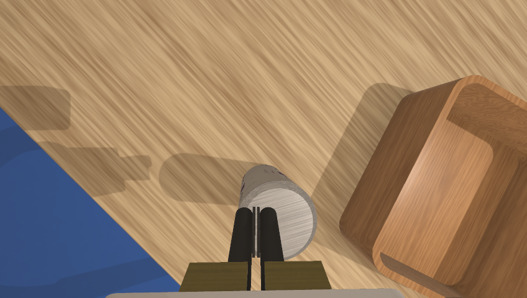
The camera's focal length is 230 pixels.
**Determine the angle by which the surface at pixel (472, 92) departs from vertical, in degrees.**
0°

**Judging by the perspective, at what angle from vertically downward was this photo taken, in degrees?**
4°

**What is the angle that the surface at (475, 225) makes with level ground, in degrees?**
0°

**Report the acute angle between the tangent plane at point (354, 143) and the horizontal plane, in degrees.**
0°

